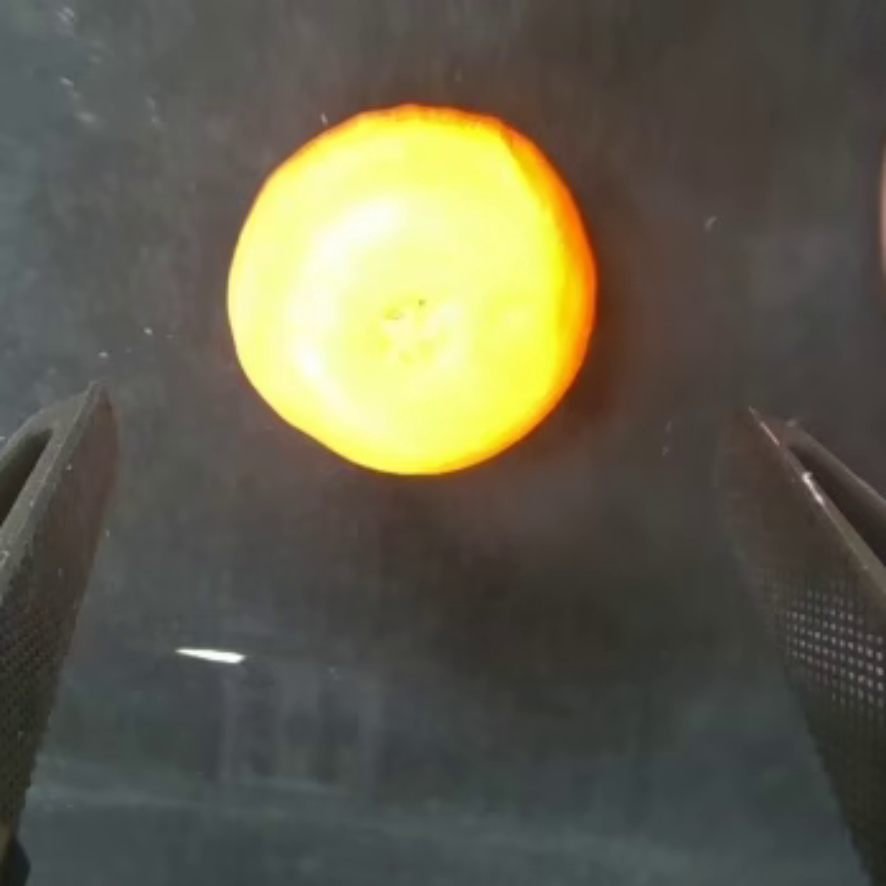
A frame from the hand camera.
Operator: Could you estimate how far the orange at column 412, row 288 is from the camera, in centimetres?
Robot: 14.9 centimetres.
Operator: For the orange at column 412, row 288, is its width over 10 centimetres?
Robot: No.
